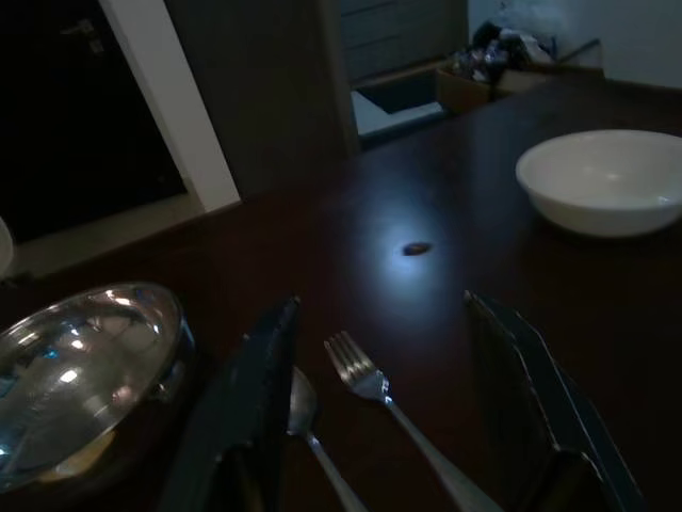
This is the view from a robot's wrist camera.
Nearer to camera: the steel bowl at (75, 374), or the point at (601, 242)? The steel bowl at (75, 374)
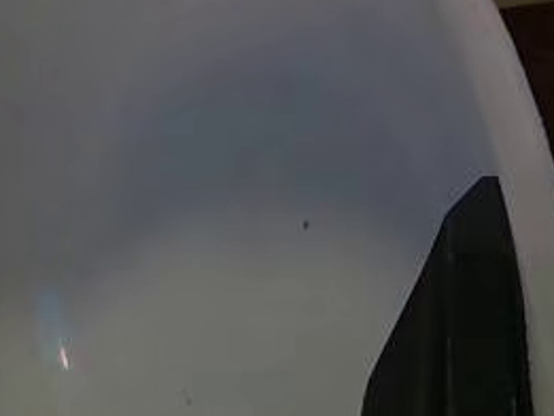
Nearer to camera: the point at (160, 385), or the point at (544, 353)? The point at (544, 353)
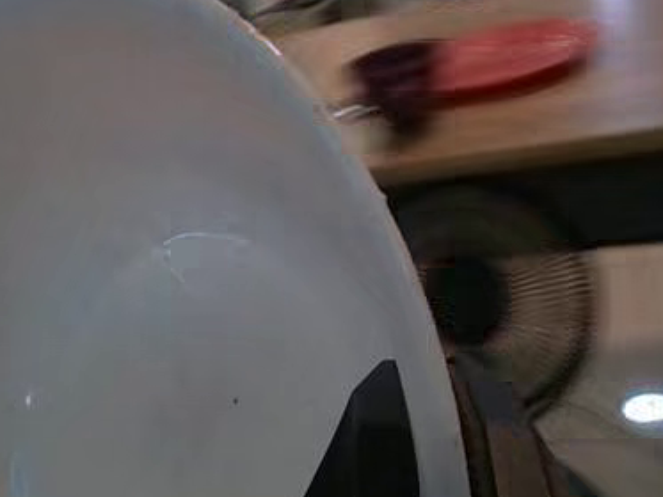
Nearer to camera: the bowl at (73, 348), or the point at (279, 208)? The point at (279, 208)
